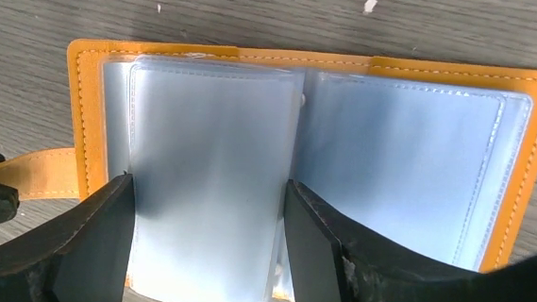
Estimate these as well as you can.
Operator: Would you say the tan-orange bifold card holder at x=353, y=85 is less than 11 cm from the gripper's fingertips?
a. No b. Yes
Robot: b
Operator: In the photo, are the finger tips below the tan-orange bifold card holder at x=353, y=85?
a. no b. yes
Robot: b
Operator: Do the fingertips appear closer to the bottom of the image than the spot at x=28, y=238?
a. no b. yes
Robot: a
